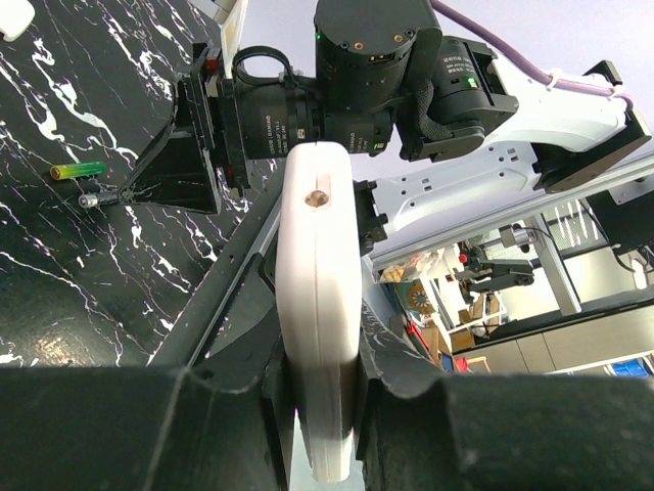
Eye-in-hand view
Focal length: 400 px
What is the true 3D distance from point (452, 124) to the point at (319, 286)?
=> 0.247 metres.
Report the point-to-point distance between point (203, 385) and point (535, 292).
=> 4.958 metres.
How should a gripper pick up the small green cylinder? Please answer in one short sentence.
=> Grasp it gently across its sides near the middle so that it does not roll away.
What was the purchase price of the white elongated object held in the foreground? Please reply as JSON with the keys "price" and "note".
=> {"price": null, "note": "The price cannot be determined from the photo."}
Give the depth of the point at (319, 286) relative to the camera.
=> 0.075 metres.
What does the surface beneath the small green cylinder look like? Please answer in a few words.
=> Black with white marble-like veins.
